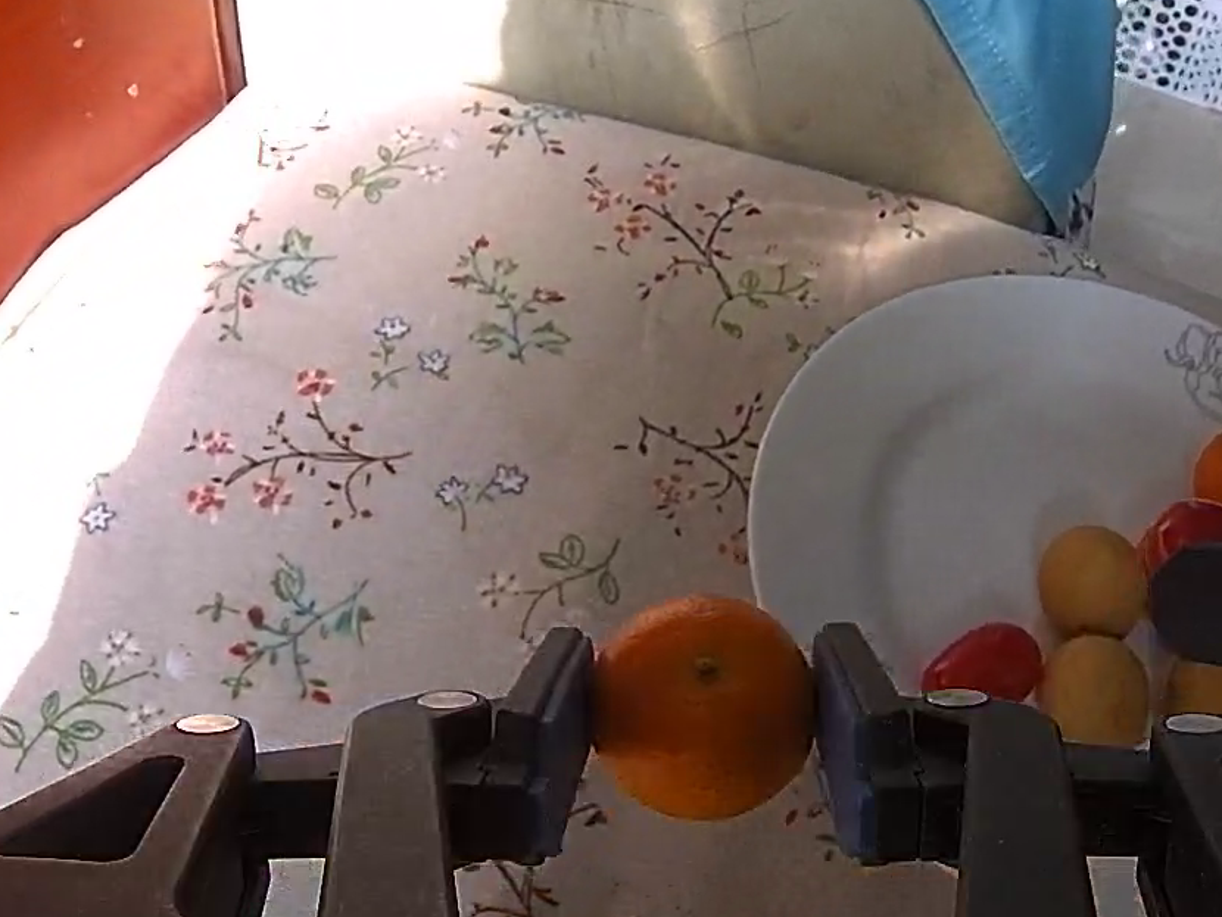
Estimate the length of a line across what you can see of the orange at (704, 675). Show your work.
Physical size ≈ 3.1 cm
Endpoints: (704, 596), (704, 822)
Apparent size = 822 - 596 = 226 px
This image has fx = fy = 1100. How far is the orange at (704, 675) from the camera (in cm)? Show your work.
Depth = focal length × physical size / apparent size = 1100 × 3.1 / 226 = 15.1 cm
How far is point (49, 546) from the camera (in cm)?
24.6
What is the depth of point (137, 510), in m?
0.26
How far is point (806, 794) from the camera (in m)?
0.23
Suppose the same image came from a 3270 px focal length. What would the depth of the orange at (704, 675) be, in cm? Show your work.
Depth = focal length × physical size / apparent size = 3270 × 3.1 / 226 = 44.9 cm
